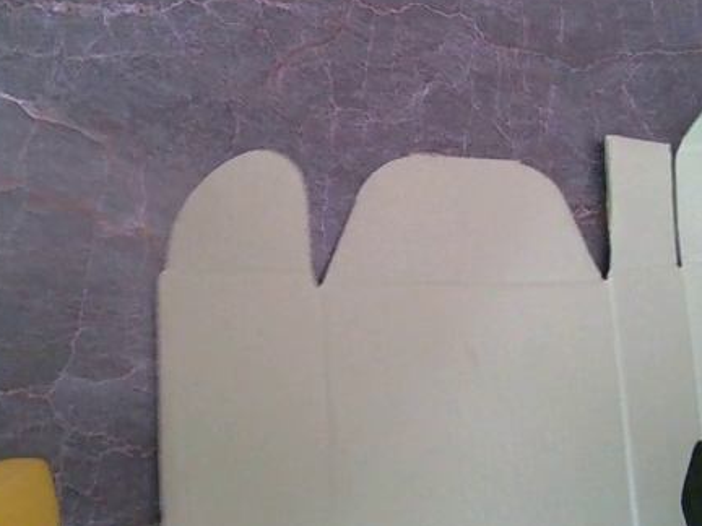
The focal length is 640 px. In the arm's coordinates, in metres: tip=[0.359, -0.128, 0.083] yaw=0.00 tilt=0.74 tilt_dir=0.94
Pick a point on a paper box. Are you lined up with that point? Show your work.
Paper box: at (441, 435)
Spot straight below the gripper: (233, 414)
Offset right in the image ≈ 0.059 m
Offset up in the image ≈ -0.010 m
Image right, in the arm's axes = (cos(yaw), sin(yaw)) = (cos(0.00), sin(0.00)) = (1.000, 0.000)
Image up, in the arm's axes = (-sin(yaw), cos(yaw)) = (0.000, 1.000)
Move = offset right × image right + offset up × image up = 0.059 × (1.000, 0.000) + (-0.010) × (0.000, 1.000) = (0.059, -0.010) m
Goal = tip + move = (0.359, -0.128) + (0.059, -0.010) = (0.418, -0.138) m
Length of the move = √(0.059² + (-0.010)²) = 0.060 m
Lined up (within 0.02 m)? 0.060 ≥ 0.02, so no
